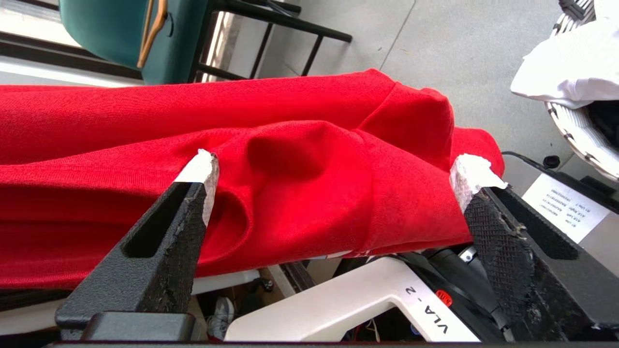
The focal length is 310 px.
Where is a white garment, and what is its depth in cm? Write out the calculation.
Pixel: (568, 73)
Endpoints: (564, 33), (564, 106)
Apparent size = 106 - 33 = 73 px
True size ~ 10.0 cm
Distance from the camera = focal length * true size / apparent size = 310 * 10.0 / 73 = 42.5 cm
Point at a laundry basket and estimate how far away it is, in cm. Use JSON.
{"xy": [587, 141], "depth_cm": 42.8}
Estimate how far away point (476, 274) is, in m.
0.450
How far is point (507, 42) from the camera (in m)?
0.779
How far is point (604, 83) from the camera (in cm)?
39.4
